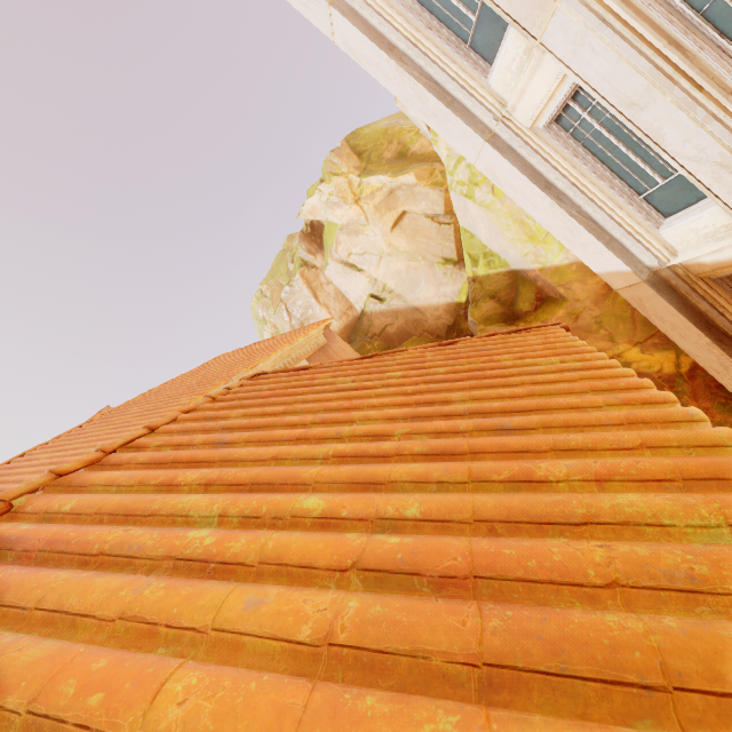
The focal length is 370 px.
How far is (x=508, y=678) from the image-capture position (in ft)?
2.74

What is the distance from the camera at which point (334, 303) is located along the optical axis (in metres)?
22.0

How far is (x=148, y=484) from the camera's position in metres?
2.12

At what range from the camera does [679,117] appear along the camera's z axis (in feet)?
14.4

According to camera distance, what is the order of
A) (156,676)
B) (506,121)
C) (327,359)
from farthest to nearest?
1. (327,359)
2. (506,121)
3. (156,676)

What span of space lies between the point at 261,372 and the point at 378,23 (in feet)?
22.1

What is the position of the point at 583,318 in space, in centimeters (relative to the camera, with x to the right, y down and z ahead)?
(573, -125, 962)

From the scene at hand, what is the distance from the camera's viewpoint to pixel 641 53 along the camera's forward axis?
4207mm

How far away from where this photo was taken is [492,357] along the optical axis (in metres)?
3.57

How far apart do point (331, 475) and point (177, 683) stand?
992 mm

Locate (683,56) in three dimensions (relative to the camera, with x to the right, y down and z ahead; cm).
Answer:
(350, -341, 404)

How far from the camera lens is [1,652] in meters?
1.10

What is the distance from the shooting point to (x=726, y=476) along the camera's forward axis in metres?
1.35

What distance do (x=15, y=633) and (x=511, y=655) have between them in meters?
1.56

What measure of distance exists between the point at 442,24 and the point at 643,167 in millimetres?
4093

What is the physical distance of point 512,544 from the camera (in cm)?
118

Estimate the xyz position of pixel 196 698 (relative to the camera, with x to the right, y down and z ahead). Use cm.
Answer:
(-40, 79, 87)

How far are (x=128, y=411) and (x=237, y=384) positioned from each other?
7.18 m

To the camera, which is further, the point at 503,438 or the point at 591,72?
the point at 591,72

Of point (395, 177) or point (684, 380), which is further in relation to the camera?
point (395, 177)

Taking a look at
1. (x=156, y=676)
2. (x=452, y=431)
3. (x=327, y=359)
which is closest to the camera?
(x=156, y=676)

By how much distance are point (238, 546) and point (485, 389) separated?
204 cm

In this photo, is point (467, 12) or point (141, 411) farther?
point (141, 411)
